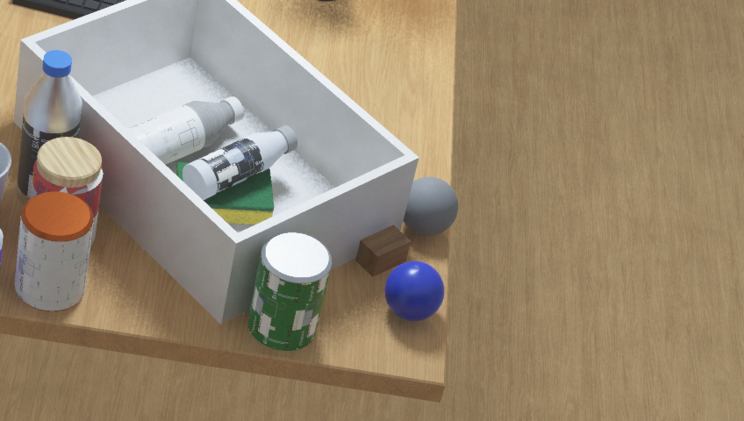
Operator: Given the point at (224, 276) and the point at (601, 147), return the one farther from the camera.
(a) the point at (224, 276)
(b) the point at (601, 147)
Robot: b
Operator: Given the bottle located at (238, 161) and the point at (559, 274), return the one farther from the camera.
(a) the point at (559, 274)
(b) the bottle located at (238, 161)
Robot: a
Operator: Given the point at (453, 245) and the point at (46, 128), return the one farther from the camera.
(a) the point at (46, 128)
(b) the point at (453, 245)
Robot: b
